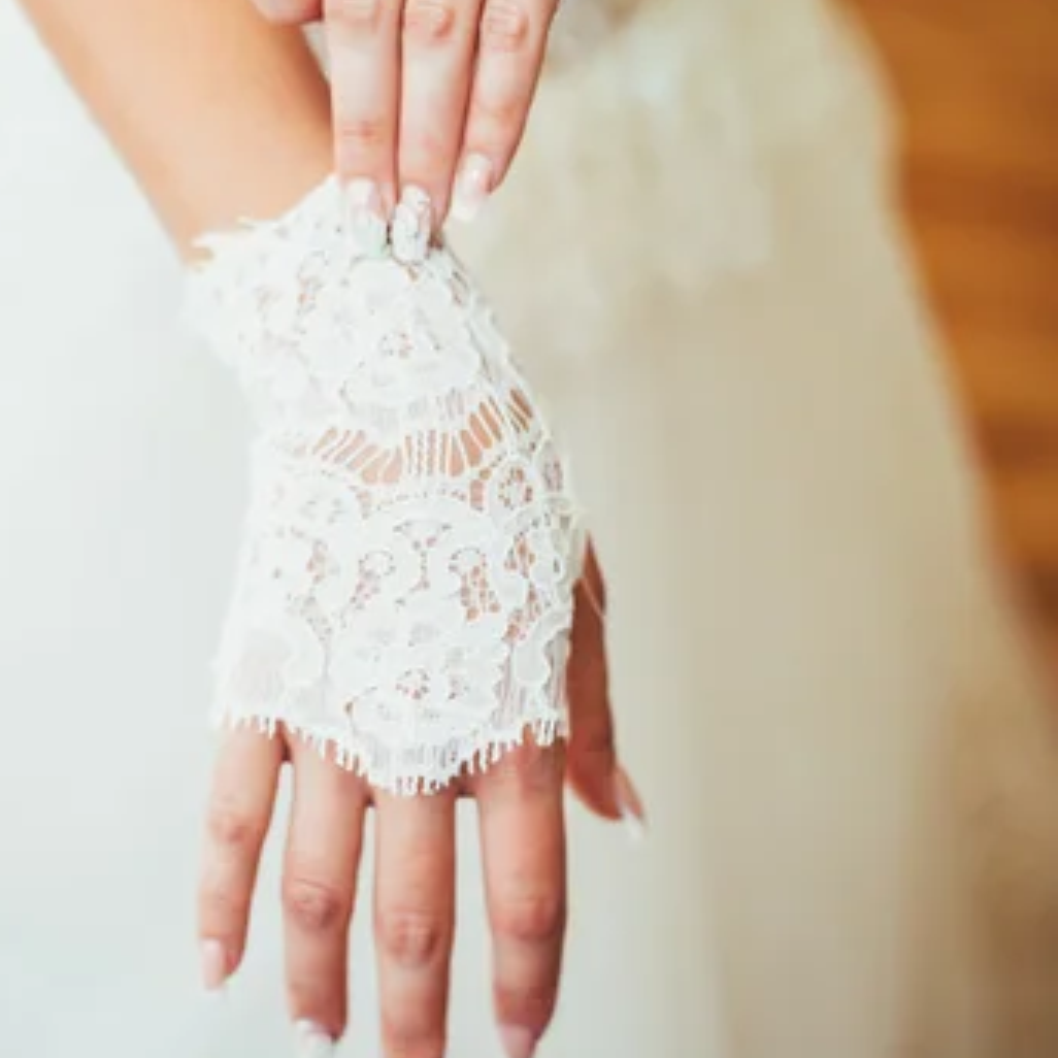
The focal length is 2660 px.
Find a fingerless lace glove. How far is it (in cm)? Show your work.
Location: (388, 505)
Endpoints: (313, 196), (450, 778)
Apparent span = sqrt((450 - 313)^2 + (778 - 196)^2) = 598 px
Actual span: about 13.5 cm
Depth = focal length * actual span / apparent span = 2660 * 13.5 / 598 = 60.1 cm
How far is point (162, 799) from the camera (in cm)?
68.7
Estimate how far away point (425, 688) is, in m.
0.59
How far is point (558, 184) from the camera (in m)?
0.81
